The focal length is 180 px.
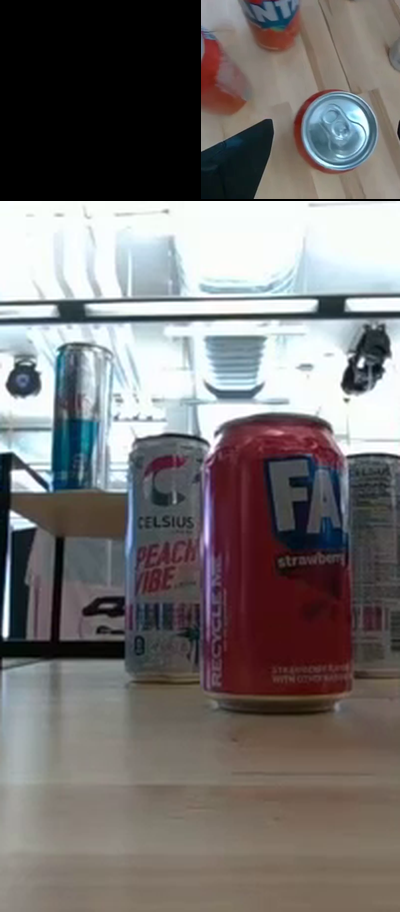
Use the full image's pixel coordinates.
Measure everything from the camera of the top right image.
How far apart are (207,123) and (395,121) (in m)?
0.254

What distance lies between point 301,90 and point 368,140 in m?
0.143

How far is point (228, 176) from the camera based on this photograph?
0.068 m

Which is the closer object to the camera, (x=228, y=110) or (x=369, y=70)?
(x=228, y=110)

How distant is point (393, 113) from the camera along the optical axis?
24.9cm

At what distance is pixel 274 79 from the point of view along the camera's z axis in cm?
25.3

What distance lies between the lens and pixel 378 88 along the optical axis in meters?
0.255

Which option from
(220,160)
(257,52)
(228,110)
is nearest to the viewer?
(220,160)

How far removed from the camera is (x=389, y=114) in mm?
248

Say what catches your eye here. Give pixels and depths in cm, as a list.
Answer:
- red can (337,131): 12.0 cm

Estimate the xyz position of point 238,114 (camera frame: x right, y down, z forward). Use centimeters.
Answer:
(-7.9, 2.0, 24.2)

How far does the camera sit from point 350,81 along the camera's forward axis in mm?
256

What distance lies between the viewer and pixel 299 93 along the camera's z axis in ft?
0.821

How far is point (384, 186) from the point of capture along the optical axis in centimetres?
23.0

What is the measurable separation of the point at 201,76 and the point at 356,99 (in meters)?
0.110

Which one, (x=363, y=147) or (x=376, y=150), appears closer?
(x=363, y=147)

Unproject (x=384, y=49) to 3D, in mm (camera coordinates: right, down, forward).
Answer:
(133, -78, 268)

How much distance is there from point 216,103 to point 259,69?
0.302 feet
